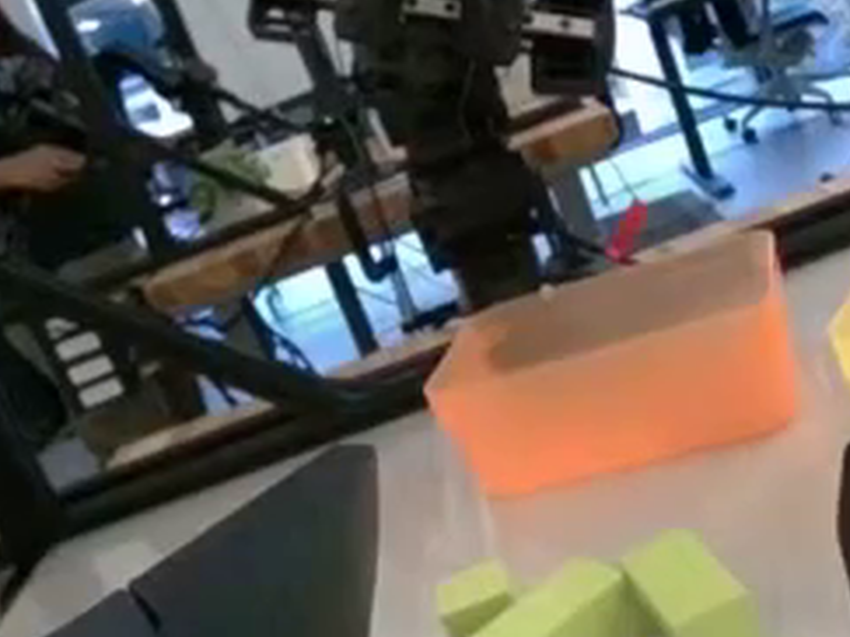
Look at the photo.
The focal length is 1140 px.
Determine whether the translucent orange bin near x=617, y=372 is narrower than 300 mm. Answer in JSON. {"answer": true}
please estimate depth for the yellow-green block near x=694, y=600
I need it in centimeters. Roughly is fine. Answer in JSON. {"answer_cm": 40}
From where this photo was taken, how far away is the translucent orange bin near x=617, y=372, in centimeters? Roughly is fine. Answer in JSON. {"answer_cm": 55}
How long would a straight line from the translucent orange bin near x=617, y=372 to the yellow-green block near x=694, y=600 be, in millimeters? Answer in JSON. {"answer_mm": 168}
